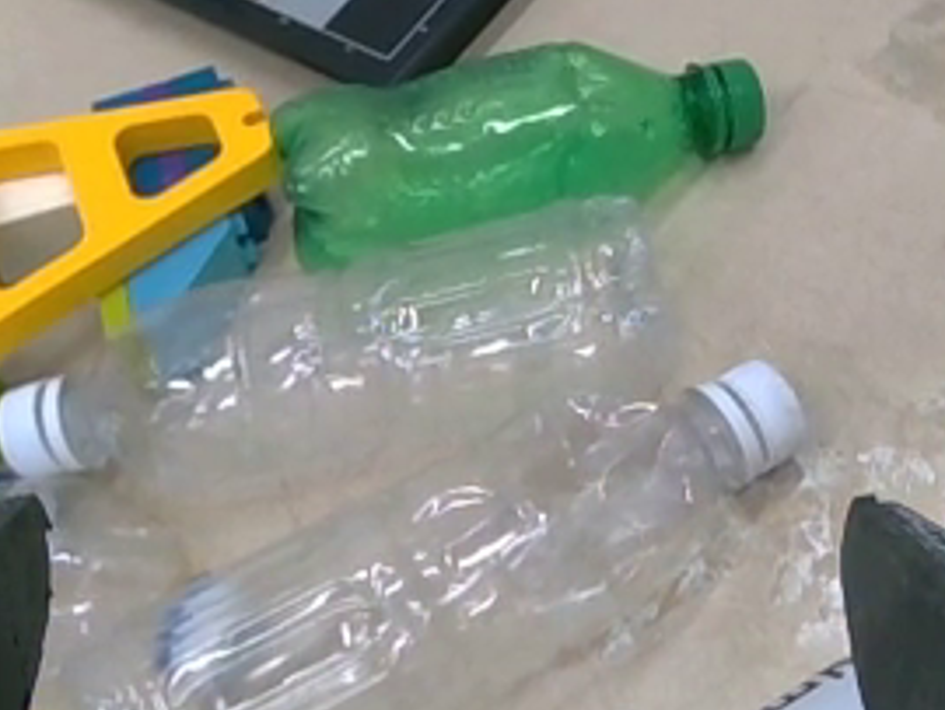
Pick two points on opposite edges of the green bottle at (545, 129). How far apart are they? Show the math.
Actual span ≈ 15.7 cm
Edges: (288, 187), (756, 83)
Span in the image = √((756 - 288)² + (187 - 83)²) = 479 px
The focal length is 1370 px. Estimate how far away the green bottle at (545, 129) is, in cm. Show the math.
Depth = focal length × actual span / span in the image = 1370 × 15.7 / 479 = 44.9 cm
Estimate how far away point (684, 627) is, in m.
0.386
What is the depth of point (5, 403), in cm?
42.7
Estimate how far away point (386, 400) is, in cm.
40.0
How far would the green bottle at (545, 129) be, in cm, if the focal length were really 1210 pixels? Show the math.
Depth = focal length × actual span / span in the image = 1210 × 15.7 / 479 = 39.7 cm
